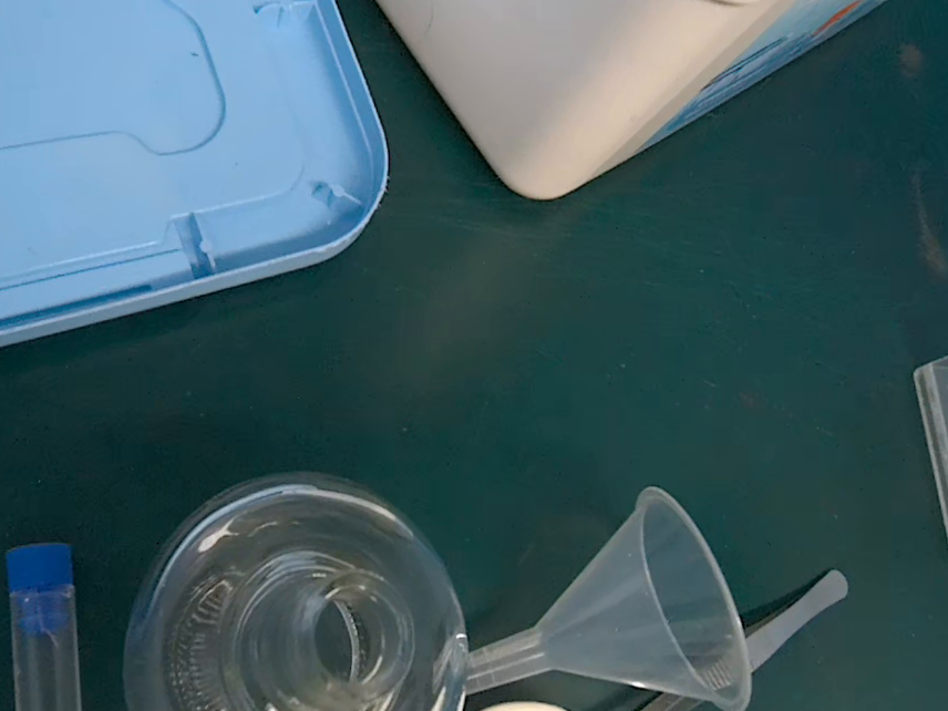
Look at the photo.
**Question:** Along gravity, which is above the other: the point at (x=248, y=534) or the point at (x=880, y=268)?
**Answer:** the point at (x=248, y=534)

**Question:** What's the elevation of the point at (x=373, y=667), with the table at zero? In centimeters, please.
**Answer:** about 5.4 cm

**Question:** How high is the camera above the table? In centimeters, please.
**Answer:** about 21.6 cm

